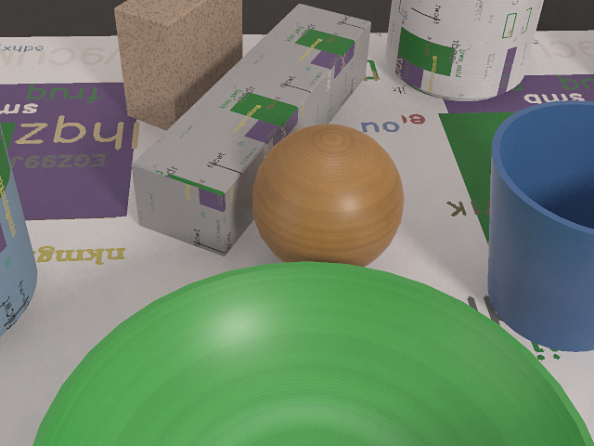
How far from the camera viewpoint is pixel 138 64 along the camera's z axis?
42.3 cm

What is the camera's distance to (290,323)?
0.313 metres

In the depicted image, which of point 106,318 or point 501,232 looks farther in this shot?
point 106,318

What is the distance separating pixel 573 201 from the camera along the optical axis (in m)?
0.363

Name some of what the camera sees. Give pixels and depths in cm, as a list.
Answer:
- ball [328, 197]: 31.9 cm

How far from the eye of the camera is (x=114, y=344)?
0.924ft

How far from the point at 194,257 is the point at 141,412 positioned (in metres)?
0.100

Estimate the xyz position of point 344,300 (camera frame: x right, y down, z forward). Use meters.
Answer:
(0.019, 0.030, 0.313)

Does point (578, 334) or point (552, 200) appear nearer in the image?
point (578, 334)

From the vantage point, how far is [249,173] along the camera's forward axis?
1.200ft

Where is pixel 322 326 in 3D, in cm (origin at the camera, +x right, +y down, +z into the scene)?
(1.0, 4.1, 31.4)

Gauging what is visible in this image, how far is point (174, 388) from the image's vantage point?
295 millimetres

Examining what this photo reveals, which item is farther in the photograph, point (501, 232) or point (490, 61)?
point (490, 61)

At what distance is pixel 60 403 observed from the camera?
26.1cm

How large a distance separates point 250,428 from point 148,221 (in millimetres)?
124

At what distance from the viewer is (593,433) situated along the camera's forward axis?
1.010 feet

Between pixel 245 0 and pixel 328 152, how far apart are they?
2.339 metres

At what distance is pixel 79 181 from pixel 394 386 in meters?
0.199
